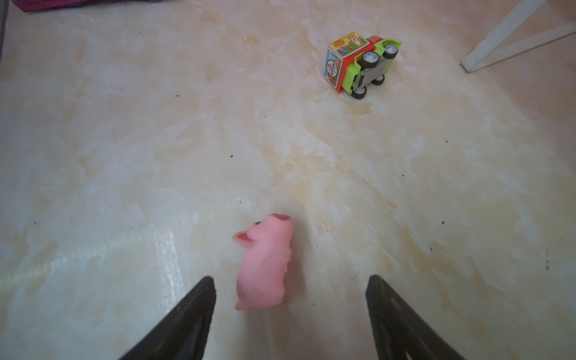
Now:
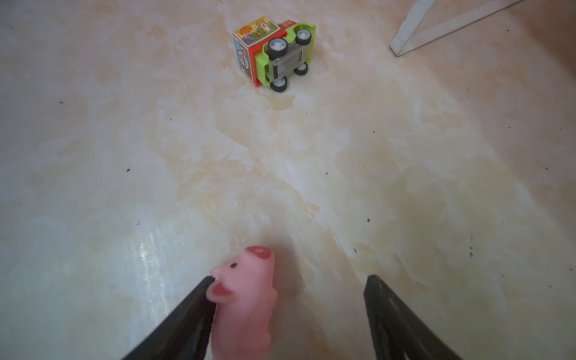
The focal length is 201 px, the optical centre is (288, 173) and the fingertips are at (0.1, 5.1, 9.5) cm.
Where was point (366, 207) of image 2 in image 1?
[440, 210]
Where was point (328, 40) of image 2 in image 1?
[401, 54]
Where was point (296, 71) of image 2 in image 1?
[374, 81]
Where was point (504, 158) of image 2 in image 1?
out of view
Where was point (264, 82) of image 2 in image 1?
[347, 90]
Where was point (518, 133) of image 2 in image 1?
out of view
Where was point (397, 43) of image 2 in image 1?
[471, 61]
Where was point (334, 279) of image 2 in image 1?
[412, 272]
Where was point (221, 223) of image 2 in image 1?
[310, 210]
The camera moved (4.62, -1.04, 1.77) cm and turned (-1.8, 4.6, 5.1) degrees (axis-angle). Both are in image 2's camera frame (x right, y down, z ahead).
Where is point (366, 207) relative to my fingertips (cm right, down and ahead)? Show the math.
Match in image 1: (440, 210)
Lens distortion: small
Without the rotation = (440, 210) rotated by (1.8, -4.6, -5.1) degrees = (418, 190)
Disparity in x = 418 - 366 = 52 px
Pixels from centre = 418 - 288 = 130 px
Depth = (focal length * move right - pixels from centre * move ahead) / disparity = (201 * 4.62 - 130 * 1.77) / 52 = (928.62 - 230.1) / 52 = 698.52 / 52 = 13.4 cm
Right of the camera ~ 5.2 cm
Down from the camera ~ 2.1 cm
From the fingertips = (right, down, depth) - fingertips = (5.2, 2.1, 13.4) - (0.1, 5.1, 9.5) = (5.1, -3.0, 3.9) cm
Between the fingers? no
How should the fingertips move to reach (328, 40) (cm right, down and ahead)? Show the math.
Match in image 1: (401, 54)
Lens distortion: small
Without the rotation = (401, 54) rotated by (1.8, -4.6, -5.1) degrees = (372, 41)
Disparity in x = 372 - 328 = 44 px
Pixels from centre = 372 - 288 = 84 px
Depth = (focal length * move right - pixels from centre * move ahead) / disparity = (201 * 4.62 - 84 * 1.77) / 44 = (928.62 - 148.68) / 44 = 779.94 / 44 = 17.7 cm
Right of the camera ~ 3.5 cm
Down from the camera ~ -10.9 cm
From the fingertips = (right, down, depth) - fingertips = (3.5, -10.9, 17.7) - (0.1, 5.1, 9.5) = (3.4, -16.0, 8.2) cm
Between the fingers? no
